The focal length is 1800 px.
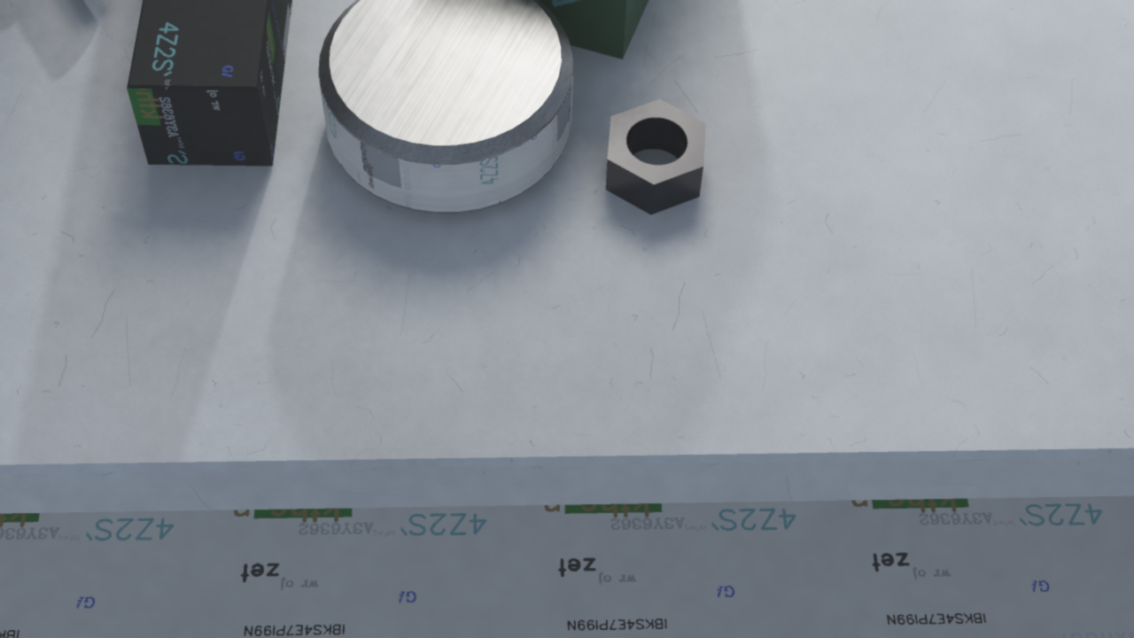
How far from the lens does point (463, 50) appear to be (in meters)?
0.599

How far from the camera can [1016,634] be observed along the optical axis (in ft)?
4.800

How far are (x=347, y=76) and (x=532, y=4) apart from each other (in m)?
0.069

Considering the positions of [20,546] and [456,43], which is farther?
[20,546]

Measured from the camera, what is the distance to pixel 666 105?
611 mm

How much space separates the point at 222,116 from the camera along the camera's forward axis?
1.942ft

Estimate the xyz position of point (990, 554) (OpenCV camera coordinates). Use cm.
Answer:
(35.4, 19.6, 150.2)

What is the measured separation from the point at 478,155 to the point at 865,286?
134mm

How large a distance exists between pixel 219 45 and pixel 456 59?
0.078 m

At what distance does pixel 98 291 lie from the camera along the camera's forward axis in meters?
0.585

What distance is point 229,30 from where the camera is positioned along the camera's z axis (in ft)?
1.949

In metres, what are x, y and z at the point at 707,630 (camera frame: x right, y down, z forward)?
(0.114, 0.253, 1.460)

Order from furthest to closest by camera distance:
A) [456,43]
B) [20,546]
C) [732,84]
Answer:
[20,546] → [732,84] → [456,43]

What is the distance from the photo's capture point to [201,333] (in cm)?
57.7

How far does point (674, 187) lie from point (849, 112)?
0.077 meters

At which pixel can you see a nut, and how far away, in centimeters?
(657, 135), 61.6 centimeters

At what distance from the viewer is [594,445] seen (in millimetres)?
557
